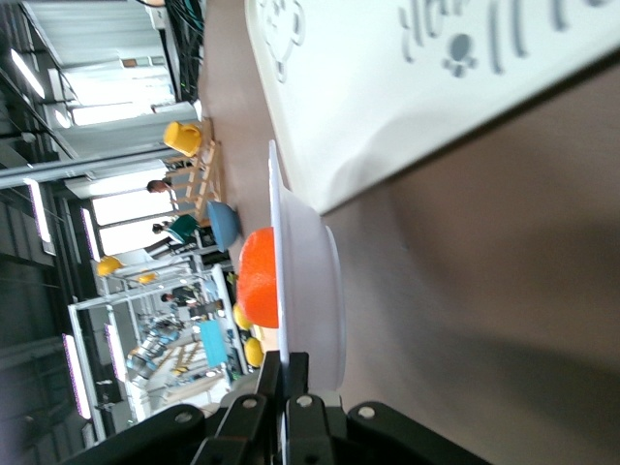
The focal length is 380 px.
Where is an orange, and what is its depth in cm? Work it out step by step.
Position in the image: (257, 297)
Endpoints: (254, 231), (258, 325)
Span in pixels = √((258 - 254)² + (325 - 231)²) = 94 px
Physical span ≈ 6.1 cm
Distance = focal length · physical span / span in pixels = 380 · 6.1 / 94 = 24.7 cm
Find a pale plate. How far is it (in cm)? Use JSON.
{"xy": [311, 300], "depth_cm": 17.2}
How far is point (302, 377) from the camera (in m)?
0.136
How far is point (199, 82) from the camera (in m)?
1.029
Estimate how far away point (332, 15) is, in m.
0.278
